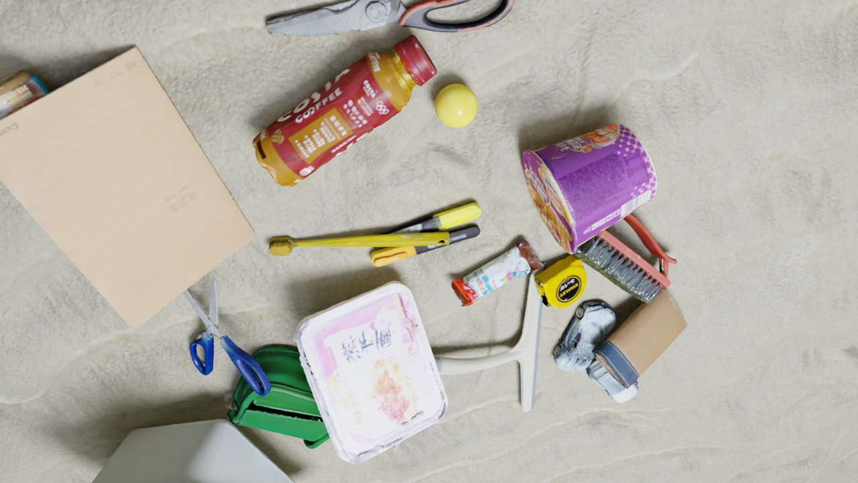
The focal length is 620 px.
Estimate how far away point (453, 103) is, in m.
0.552
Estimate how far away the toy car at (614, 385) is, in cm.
81.9
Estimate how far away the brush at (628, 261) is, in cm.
68.5
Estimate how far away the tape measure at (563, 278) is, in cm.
71.2
